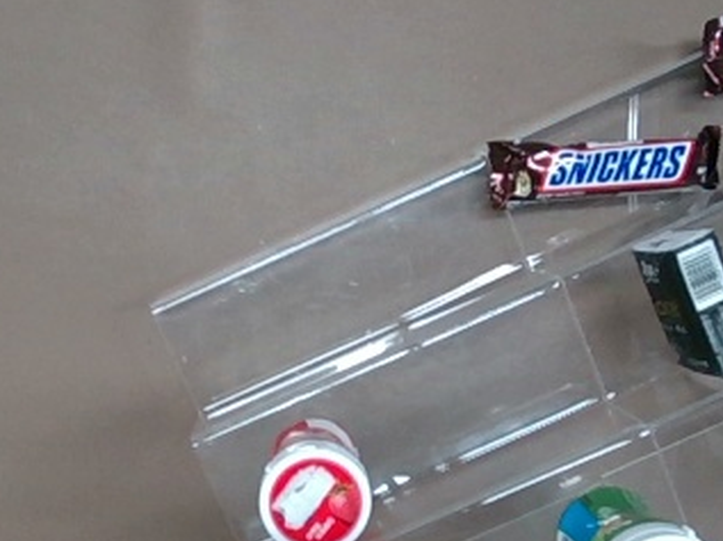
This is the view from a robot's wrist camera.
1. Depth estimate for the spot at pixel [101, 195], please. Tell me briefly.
Estimated at 57.4 centimetres.
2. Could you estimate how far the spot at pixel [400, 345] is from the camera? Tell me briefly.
That's 57.6 centimetres.
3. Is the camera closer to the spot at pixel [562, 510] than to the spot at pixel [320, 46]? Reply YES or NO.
YES
